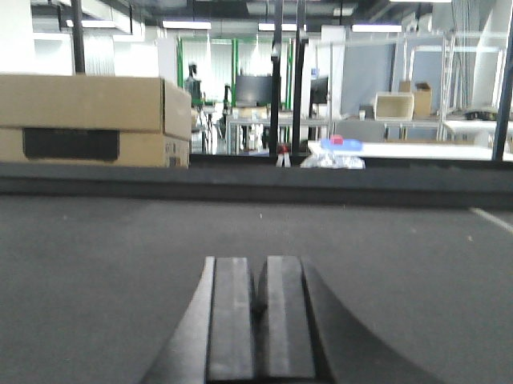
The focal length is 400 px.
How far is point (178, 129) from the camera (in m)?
1.052
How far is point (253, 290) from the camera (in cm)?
10.1
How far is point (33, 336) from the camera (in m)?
0.412
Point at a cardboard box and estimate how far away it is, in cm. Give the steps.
Location: (127, 104)
Endpoints: (93, 129), (97, 76)
Apparent size = sqrt((97 - 93)^2 + (129 - 76)^2) = 53 px
True size: about 12.5 cm
Depth = focal length * true size / apparent size = 400 * 12.5 / 53 = 94.3 cm
